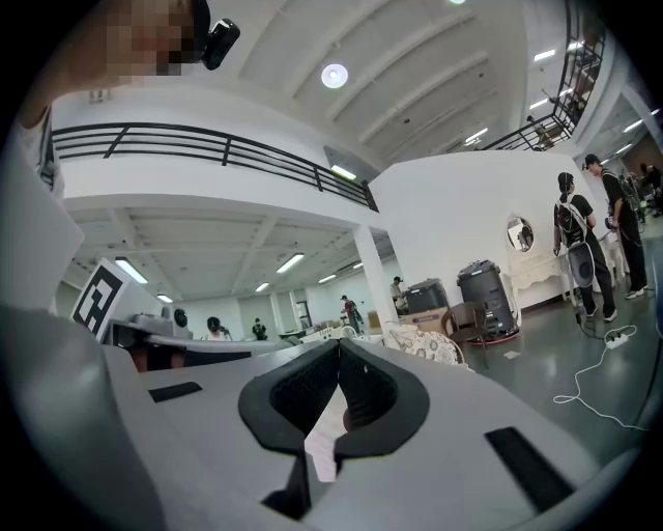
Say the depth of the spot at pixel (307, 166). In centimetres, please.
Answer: 250 centimetres or so.
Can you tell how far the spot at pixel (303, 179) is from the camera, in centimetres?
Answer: Somewhere near 220 centimetres.
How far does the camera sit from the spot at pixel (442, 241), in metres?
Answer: Somewhere near 2.42 metres.
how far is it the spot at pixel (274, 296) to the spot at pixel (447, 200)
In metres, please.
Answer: approx 5.97 metres
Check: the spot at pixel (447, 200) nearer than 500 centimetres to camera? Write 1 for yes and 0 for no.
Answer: 1
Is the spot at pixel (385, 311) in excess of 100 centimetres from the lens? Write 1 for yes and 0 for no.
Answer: 1
